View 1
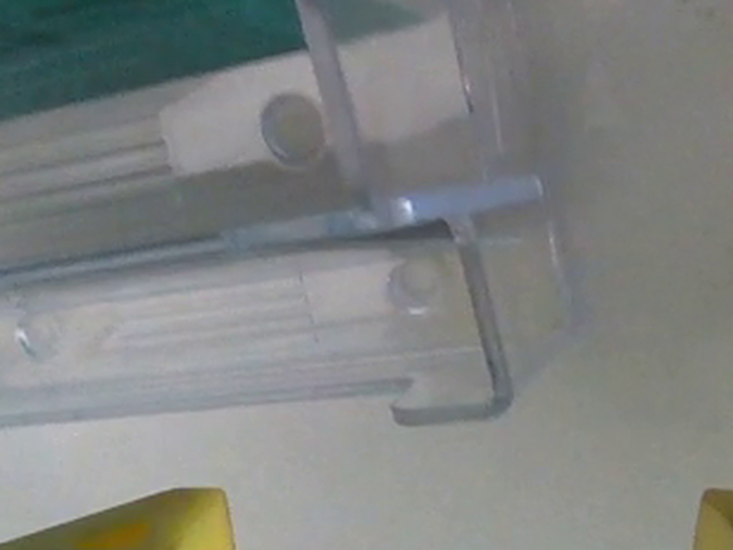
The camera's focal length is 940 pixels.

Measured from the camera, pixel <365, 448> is 13.2 cm away.
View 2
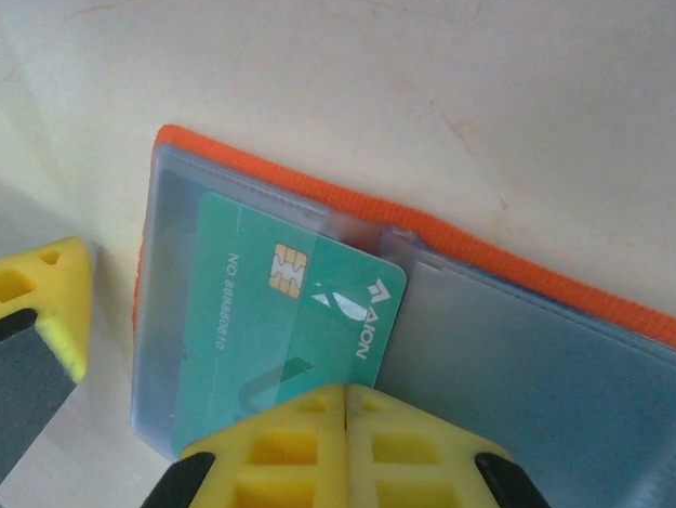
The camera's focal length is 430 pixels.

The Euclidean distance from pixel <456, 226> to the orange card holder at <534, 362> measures 3.1 cm.
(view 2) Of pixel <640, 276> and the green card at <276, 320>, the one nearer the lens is pixel <640, 276>.
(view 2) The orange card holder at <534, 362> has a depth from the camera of 8.3 cm.
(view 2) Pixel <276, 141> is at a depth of 10.2 cm.
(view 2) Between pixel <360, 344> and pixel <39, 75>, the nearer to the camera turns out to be pixel <360, 344>.
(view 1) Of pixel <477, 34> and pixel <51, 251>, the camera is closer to pixel <477, 34>.
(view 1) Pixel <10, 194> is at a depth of 13.9 cm.
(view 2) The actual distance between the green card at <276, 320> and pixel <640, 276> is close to 7.8 cm.
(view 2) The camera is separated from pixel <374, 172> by 9.4 cm.
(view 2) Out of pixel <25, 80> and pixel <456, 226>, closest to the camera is pixel <456, 226>.
